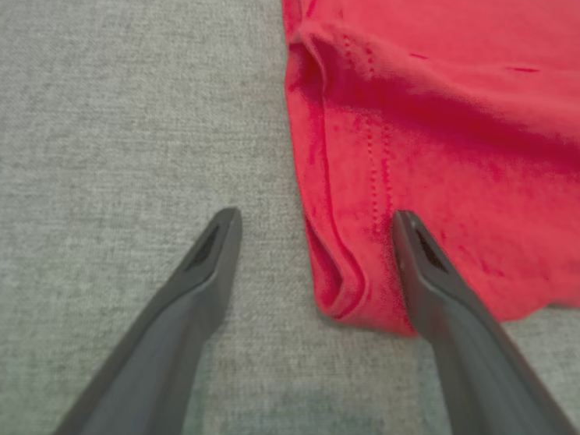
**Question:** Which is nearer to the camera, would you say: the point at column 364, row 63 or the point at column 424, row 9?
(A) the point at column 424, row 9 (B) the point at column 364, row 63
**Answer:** (B)

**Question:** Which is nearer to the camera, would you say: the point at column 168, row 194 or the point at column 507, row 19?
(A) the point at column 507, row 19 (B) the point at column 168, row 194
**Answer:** (B)

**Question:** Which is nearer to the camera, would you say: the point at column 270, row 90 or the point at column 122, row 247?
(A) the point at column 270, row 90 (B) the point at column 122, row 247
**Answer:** (B)

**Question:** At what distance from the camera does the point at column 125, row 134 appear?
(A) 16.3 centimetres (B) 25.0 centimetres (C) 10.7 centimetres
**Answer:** (C)

